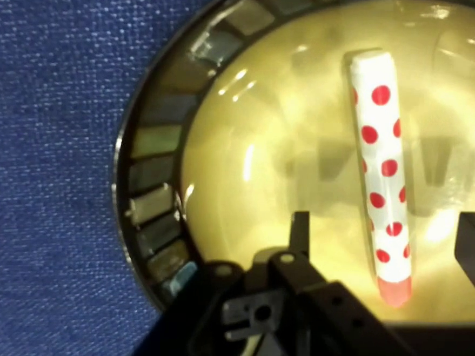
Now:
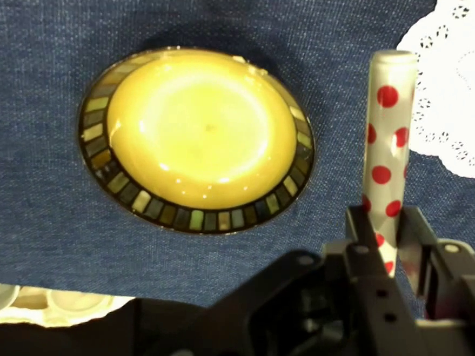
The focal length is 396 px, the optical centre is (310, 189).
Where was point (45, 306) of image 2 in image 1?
out of view
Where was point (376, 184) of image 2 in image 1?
moved
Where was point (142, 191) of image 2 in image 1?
hidden
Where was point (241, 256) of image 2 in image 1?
out of view
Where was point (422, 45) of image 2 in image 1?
out of view
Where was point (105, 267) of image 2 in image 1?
out of view
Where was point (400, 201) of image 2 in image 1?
moved
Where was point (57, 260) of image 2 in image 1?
out of view
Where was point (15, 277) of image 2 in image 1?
out of view
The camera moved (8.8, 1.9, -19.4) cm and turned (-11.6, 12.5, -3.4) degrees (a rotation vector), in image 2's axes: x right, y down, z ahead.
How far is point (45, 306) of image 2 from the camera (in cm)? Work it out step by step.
Match in image 1: out of view, so can't triangulate
Estimated depth ≈ 68.2 cm
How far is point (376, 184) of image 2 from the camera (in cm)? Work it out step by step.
Match in image 1: it moved, so can't triangulate
Estimated depth ≈ 16.0 cm
